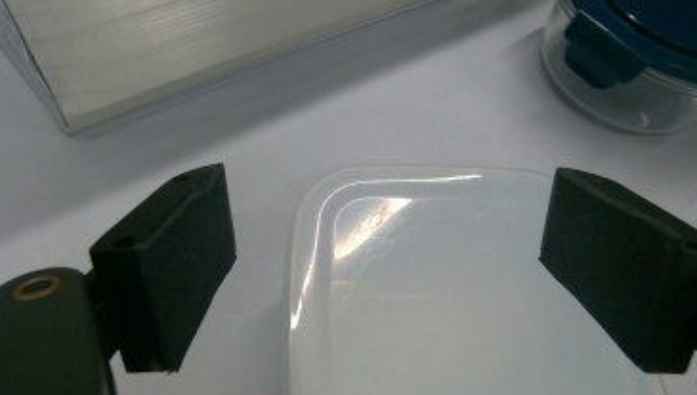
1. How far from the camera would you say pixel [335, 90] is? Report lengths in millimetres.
Depth: 273 millimetres.
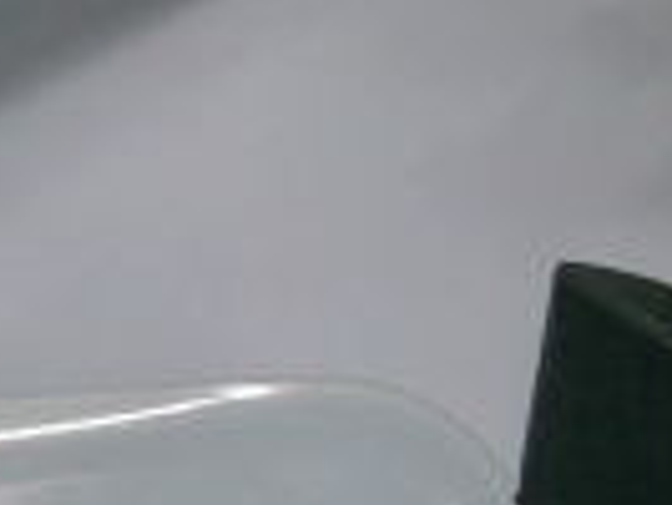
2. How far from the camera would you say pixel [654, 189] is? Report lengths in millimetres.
Depth: 351 millimetres.
